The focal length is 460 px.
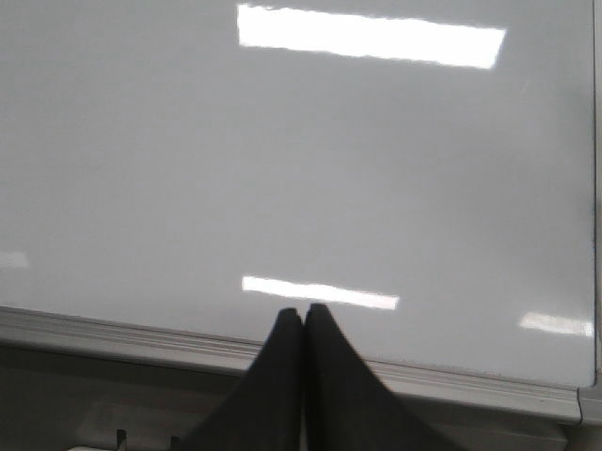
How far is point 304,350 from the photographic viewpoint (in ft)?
0.307

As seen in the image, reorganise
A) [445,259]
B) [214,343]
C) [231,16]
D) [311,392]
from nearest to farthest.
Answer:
[311,392] → [214,343] → [445,259] → [231,16]

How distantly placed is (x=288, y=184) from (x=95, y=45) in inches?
6.24

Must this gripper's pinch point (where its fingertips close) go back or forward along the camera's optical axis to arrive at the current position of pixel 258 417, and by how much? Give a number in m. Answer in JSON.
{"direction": "back", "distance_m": 0.048}

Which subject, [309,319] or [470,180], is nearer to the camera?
[309,319]

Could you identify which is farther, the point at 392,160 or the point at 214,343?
the point at 392,160

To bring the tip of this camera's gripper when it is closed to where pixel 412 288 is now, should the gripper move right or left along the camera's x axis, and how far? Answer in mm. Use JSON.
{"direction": "right", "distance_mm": 65}

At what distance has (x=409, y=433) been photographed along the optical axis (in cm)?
6.5

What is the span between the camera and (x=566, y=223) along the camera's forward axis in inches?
11.70

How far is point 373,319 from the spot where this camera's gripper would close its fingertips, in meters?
0.167

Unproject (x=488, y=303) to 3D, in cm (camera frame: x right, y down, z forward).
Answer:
(11.2, 5.3, 28.3)

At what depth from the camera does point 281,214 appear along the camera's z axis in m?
0.286

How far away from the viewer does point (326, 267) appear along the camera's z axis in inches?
11.09

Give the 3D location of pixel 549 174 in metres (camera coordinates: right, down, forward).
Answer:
(0.160, -0.027, 0.303)

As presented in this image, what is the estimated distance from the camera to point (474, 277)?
28.6cm

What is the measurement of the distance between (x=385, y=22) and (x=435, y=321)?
20.3 centimetres

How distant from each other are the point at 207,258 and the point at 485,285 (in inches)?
6.74

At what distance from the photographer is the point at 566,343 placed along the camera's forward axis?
0.924 feet

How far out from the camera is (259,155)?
294 mm

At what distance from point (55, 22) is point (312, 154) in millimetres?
194

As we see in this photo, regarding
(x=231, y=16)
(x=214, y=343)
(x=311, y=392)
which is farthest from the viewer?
(x=231, y=16)

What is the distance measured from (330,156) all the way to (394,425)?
0.240 m

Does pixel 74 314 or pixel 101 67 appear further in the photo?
pixel 101 67

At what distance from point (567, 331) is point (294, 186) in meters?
0.189

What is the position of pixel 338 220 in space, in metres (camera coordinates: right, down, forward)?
(0.021, 0.003, 0.288)

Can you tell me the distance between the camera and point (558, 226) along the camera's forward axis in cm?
29.6

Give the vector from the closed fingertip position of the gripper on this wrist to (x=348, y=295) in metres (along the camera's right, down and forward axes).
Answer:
(0.026, 0.017, 0.162)
